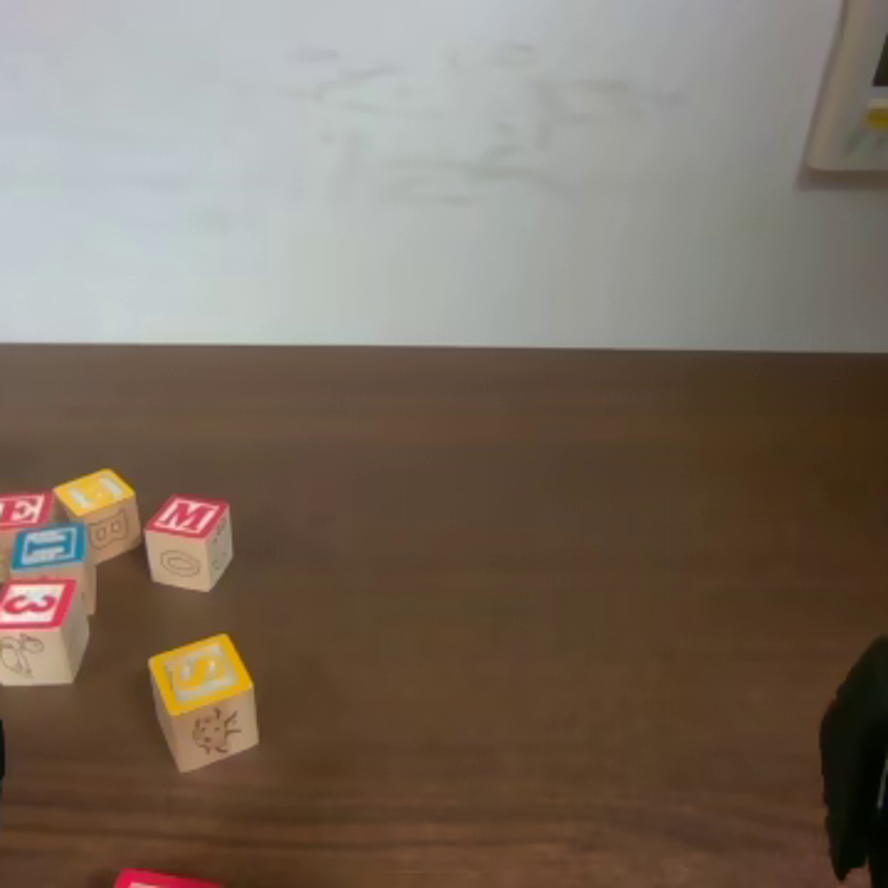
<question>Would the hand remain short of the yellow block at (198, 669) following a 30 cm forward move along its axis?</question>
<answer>no</answer>
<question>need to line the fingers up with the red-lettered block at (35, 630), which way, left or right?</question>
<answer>left</answer>
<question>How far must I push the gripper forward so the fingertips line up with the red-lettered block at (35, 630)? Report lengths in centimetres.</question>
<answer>around 17.9 cm</answer>
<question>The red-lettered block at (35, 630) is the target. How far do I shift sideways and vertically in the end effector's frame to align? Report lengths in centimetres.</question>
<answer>13.1 cm to the left, 12.4 cm down</answer>
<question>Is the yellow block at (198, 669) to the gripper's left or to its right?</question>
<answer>left</answer>
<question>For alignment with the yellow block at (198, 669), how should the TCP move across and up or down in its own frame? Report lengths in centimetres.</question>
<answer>6.4 cm to the left, 12.5 cm down</answer>
